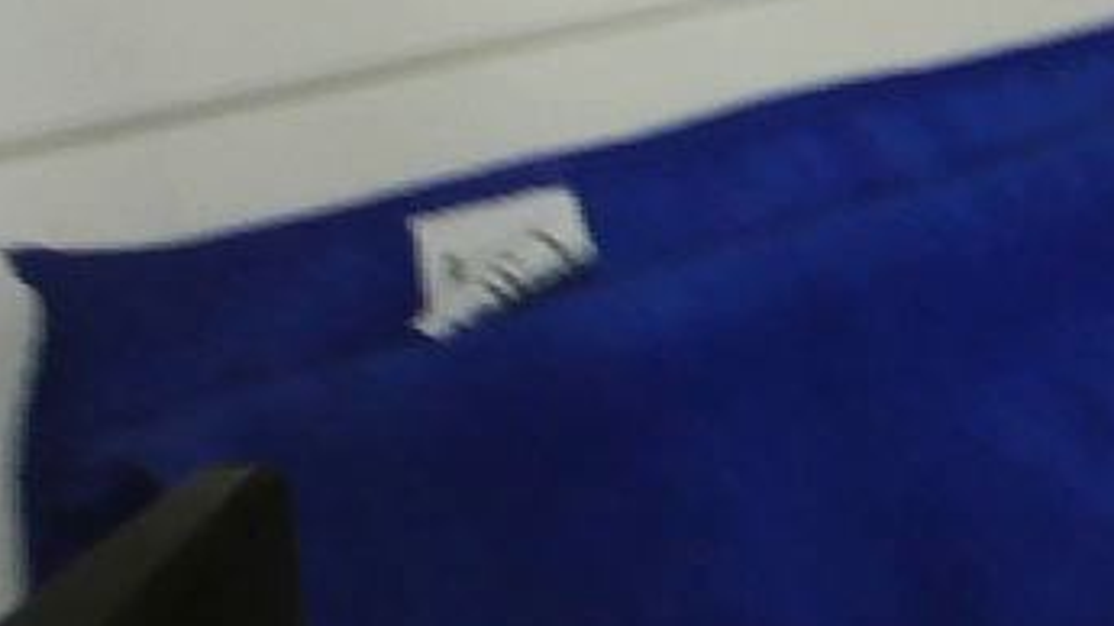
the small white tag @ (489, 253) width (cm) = 1.7
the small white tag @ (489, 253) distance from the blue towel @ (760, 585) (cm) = 6.5
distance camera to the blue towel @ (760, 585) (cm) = 22.4
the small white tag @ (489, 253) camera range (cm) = 24.5
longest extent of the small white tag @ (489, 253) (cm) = 2.7
